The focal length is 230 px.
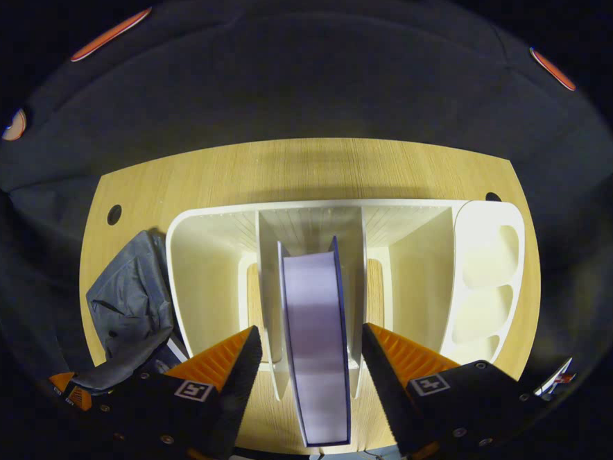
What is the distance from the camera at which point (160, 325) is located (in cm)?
28.3

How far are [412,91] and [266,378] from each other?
1.792ft

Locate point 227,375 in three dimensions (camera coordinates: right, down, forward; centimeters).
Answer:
(-3.7, 7.6, 7.8)

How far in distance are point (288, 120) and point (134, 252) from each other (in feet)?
1.235

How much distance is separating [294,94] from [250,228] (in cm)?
22.6

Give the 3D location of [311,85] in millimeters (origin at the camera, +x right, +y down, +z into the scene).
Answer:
(7, -222, 241)

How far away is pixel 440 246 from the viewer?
0.596 feet

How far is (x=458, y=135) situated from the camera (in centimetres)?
32.9

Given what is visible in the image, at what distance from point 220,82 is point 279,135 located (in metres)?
0.184

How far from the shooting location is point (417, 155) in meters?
0.384

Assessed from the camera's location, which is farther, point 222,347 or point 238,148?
point 238,148

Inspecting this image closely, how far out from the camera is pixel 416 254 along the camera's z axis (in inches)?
9.20

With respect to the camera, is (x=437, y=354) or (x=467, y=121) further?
(x=467, y=121)

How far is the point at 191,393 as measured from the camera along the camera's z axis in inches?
2.10

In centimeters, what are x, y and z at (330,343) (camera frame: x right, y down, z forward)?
(1.1, 5.9, 9.0)

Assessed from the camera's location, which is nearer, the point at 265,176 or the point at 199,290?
the point at 199,290

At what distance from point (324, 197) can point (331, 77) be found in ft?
0.716

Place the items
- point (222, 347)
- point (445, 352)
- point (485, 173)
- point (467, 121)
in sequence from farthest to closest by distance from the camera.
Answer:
point (485, 173) > point (467, 121) > point (445, 352) > point (222, 347)

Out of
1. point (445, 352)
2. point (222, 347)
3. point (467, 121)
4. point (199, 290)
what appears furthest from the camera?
point (467, 121)

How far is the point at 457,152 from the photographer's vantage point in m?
0.384

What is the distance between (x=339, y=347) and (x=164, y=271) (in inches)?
13.48

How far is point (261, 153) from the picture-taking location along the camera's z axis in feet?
1.314

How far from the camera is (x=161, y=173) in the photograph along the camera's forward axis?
1.339ft
